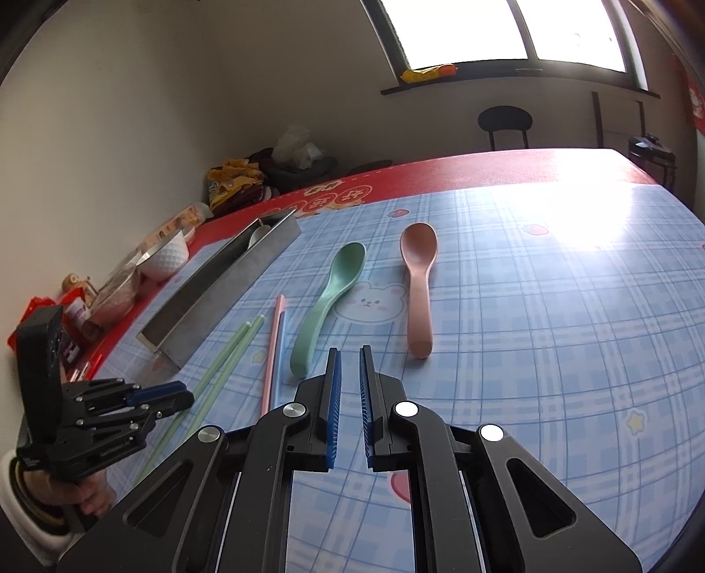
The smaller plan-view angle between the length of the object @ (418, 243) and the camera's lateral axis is 75 deg.
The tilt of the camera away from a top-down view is 55 deg.
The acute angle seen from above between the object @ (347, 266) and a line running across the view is 68 deg.
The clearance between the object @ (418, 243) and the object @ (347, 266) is 36mm.
